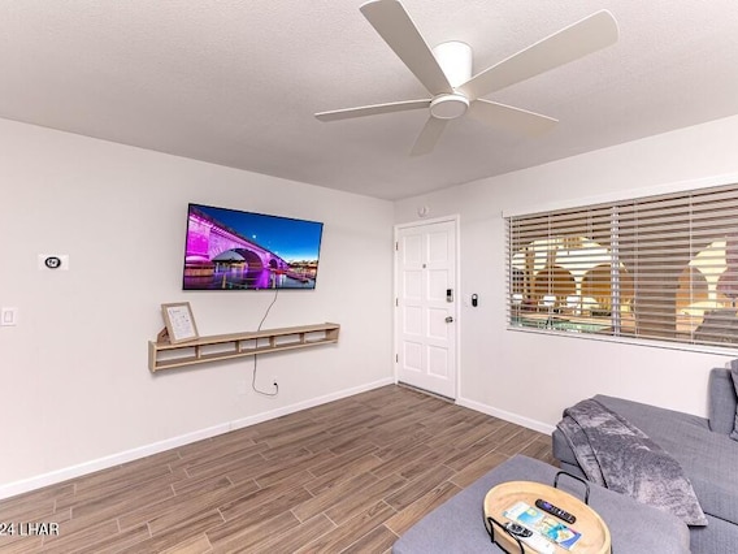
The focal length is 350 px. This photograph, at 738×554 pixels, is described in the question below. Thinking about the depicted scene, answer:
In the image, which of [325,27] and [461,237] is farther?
[461,237]

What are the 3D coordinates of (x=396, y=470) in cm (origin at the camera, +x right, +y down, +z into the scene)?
(21, 143, 262)

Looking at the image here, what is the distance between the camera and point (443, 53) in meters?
1.60

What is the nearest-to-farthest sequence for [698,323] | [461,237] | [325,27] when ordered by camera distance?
[325,27]
[698,323]
[461,237]

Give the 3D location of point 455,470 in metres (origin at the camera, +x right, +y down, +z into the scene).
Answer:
(0.64, 1.42, 2.59)

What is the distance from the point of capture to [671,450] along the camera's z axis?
1899mm

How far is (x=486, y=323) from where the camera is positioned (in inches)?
143

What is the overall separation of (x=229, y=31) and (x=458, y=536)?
228 cm

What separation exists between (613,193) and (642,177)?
0.20 meters

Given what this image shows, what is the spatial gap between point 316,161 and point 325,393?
2495 millimetres

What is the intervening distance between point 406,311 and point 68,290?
334 cm

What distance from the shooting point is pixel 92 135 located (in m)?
2.71

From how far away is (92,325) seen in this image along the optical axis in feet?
8.99

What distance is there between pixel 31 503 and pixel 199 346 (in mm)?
1329

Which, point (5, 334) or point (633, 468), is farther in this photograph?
point (5, 334)

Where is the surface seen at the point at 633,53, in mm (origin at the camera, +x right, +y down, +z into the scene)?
(1268, -1065, 1647)

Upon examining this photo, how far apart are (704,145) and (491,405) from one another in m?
2.75

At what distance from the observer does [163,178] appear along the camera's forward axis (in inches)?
120

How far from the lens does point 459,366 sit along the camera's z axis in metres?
3.91

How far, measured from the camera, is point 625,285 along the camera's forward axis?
2.71 metres

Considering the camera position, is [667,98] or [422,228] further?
[422,228]

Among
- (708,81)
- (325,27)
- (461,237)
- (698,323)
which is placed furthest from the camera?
(461,237)

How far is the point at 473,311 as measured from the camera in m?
3.78
